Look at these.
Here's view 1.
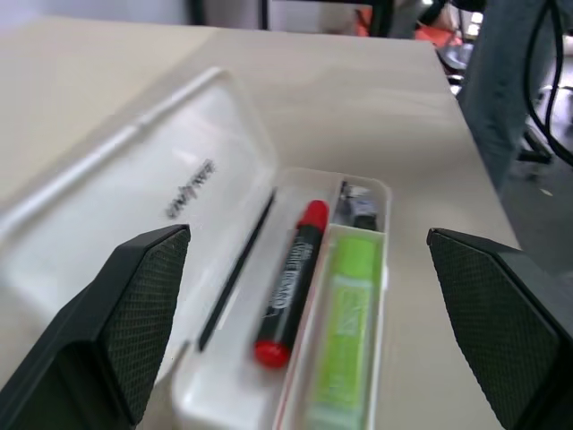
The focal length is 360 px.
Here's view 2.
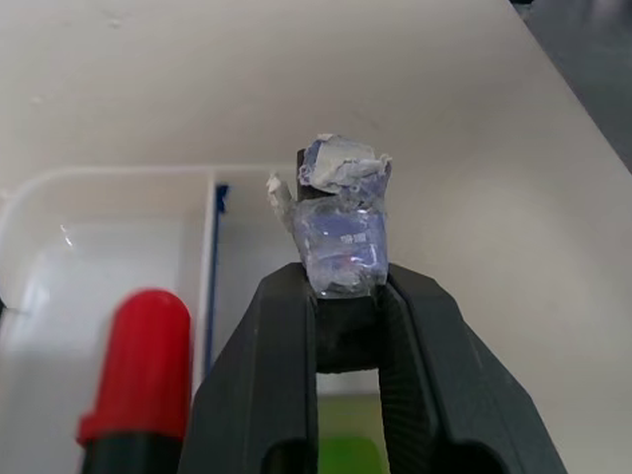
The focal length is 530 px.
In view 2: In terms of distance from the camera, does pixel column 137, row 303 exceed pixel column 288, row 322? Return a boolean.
true
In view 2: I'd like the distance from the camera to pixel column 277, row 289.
approximately 8.5 centimeters
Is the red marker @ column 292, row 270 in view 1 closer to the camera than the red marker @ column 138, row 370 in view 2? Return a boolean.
false
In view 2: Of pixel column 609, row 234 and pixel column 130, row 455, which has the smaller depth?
pixel column 130, row 455
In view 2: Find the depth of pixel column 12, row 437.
approximately 10.3 centimeters
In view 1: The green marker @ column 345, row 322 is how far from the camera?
approximately 17.8 centimeters
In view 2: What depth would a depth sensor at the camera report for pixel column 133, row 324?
approximately 11.0 centimeters
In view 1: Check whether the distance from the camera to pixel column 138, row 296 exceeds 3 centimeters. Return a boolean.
true
